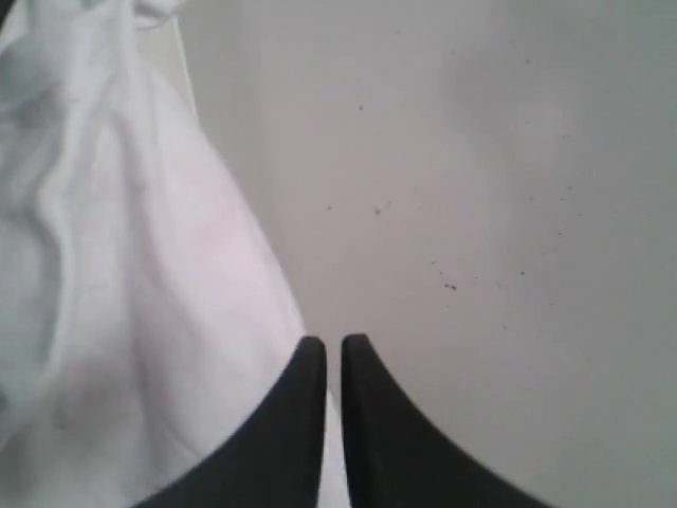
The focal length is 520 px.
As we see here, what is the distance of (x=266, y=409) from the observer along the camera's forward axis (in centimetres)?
8.5

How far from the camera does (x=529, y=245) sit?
0.554 metres

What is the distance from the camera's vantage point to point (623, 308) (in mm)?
502

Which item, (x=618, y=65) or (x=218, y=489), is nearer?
(x=218, y=489)

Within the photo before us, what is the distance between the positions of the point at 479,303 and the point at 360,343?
0.522m

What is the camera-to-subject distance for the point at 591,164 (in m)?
0.493

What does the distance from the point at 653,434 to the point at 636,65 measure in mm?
346

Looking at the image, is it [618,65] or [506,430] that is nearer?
[618,65]

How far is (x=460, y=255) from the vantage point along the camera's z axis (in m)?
0.612

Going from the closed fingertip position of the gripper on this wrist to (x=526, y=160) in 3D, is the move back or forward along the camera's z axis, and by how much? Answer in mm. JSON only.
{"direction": "forward", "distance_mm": 416}

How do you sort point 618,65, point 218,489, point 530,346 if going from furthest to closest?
point 530,346 → point 618,65 → point 218,489

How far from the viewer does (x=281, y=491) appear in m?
0.063

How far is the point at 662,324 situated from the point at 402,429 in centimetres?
49.7

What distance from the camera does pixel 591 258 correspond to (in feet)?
1.680

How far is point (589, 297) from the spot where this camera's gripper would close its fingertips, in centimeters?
47.5

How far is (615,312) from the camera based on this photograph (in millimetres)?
508

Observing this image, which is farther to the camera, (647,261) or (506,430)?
(506,430)

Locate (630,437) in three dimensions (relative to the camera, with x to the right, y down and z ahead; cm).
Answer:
(29.2, 20.4, 52.2)

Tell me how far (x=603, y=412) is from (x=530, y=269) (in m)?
0.160

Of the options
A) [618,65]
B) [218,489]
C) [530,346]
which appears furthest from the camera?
[530,346]

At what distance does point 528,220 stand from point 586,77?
0.485 ft

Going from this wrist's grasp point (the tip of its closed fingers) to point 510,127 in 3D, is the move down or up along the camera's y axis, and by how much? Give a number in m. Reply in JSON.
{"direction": "up", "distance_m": 0.141}

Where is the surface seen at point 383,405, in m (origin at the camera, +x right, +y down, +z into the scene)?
(0.008, 0.028, 0.086)

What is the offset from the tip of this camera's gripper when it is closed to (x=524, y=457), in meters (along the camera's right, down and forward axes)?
(0.217, 0.230, 0.494)

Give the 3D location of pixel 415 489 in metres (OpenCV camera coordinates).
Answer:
(0.009, 0.031, 0.063)

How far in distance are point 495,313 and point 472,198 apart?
135 millimetres

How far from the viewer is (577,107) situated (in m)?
0.493
